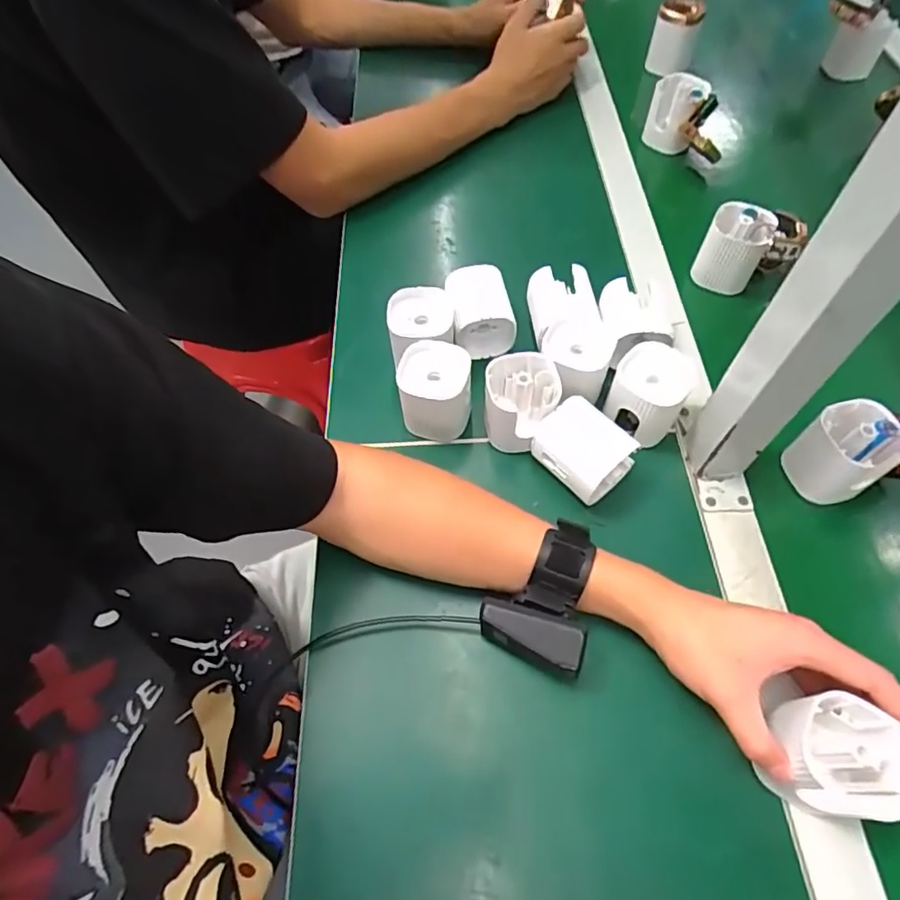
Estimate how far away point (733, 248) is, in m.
0.516
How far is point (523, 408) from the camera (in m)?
0.424
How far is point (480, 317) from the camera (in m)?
0.477
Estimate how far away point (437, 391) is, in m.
0.424
